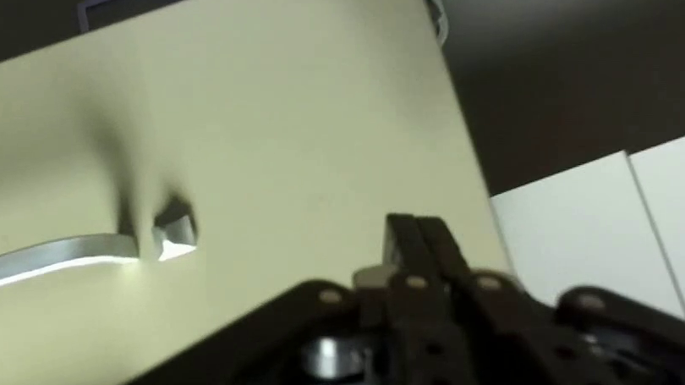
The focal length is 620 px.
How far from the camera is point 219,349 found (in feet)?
0.333

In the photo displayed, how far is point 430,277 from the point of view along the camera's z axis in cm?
13.2

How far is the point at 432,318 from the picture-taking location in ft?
0.367

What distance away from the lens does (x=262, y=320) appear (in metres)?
0.111

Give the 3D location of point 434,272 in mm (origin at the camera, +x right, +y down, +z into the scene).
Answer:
(20, 17, 136)

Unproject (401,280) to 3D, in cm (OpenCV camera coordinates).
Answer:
(1.2, 1.8, 12.9)

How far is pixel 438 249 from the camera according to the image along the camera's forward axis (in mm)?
148

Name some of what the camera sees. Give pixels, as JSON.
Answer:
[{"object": "handle", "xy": [16, 267]}]

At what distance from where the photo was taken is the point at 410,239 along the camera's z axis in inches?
5.98

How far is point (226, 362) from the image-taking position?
0.098m

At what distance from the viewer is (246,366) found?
9.8 cm
